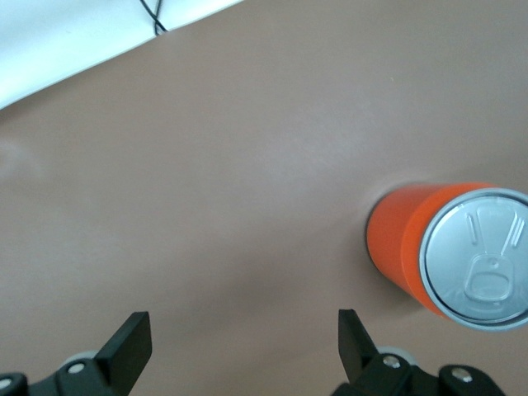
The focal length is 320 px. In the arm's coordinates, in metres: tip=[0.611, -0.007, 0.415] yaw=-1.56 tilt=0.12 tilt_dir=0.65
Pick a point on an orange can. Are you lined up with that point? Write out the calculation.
Orange can: pixel (440, 239)
Spot straight below the gripper: (275, 228)
Gap right in the picture ≈ 0.202 m
Gap up in the picture ≈ 0.006 m (measured in the arm's xy plane; from this camera angle, the point appears below the landing spot)
Picture right, in the arm's axes = (cos(yaw), sin(yaw)) = (cos(-1.56), sin(-1.56)) = (0.011, -1.000)
Picture up, in the arm's axes = (-sin(yaw), cos(yaw)) = (1.000, 0.011)
Move = gap right × picture right + gap up × picture up = 0.202 × (0.011, -1.000) + 0.006 × (1.000, 0.011) = (0.008, -0.202) m
Target = tip + move = (0.611, -0.007) + (0.008, -0.202) = (0.619, -0.209) m
Length of the move = √(0.008² + (-0.202)²) = 0.202 m
Lined up (within 0.02 m)? 0.202 ≥ 0.02, so no
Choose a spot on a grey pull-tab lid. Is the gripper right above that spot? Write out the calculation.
Grey pull-tab lid: pixel (473, 251)
Spot straight below the gripper: (275, 228)
Gap right in the picture ≈ 0.238 m
Gap up in the picture ≈ -0.008 m
Picture right, in the arm's axes = (cos(yaw), sin(yaw)) = (cos(-1.56), sin(-1.56)) = (0.011, -1.000)
Picture up, in the arm's axes = (-sin(yaw), cos(yaw)) = (1.000, 0.011)
Move = gap right × picture right + gap up × picture up = 0.238 × (0.011, -1.000) + (-0.008) × (1.000, 0.011) = (-0.005, -0.238) m
Target = tip + move = (0.611, -0.007) + (-0.005, -0.238) = (0.606, -0.245) m
Length of the move = √((-0.005)² + (-0.238)²) = 0.238 m
Lined up (within 0.02 m)? 0.238 ≥ 0.02, so no
